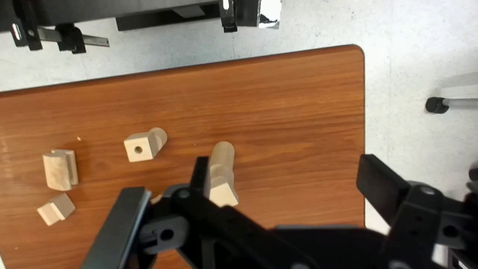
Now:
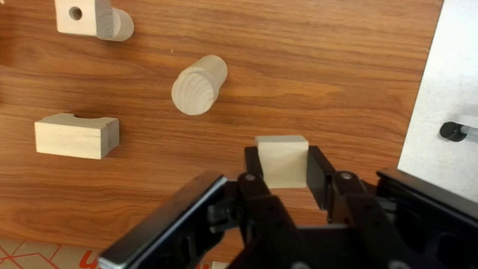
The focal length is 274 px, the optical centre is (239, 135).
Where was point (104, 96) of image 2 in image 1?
[155, 182]
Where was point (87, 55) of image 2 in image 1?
hidden
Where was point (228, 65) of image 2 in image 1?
[234, 145]
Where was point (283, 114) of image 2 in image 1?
[277, 167]
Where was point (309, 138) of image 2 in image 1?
[300, 178]
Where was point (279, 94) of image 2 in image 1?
[271, 155]
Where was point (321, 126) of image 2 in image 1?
[305, 169]
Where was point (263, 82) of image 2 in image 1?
[259, 150]
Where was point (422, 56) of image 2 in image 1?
[360, 112]
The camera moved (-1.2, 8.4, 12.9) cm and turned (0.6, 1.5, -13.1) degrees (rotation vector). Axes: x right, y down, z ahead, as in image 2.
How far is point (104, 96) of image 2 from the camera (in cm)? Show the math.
Match in image 1: (155, 182)
Lens distortion: small
Without the rotation = (155, 182) rotated by (-0.6, -1.5, 13.1) degrees = (138, 164)
Parallax in y = 164 - 96 = 68 px
Pixels from centre = 164 - 135 = 29 px
Depth = (focal length * move down - pixels from centre * move ahead) / parallax = (274 * 8.4 - 29 * 12.9) / 68 = (2301.6 - 374.1) / 68 = 1927.5 / 68 = 28.3 cm
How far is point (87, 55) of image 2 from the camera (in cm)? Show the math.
Match in image 1: hidden, so can't triangulate
Depth ≈ 27.4 cm
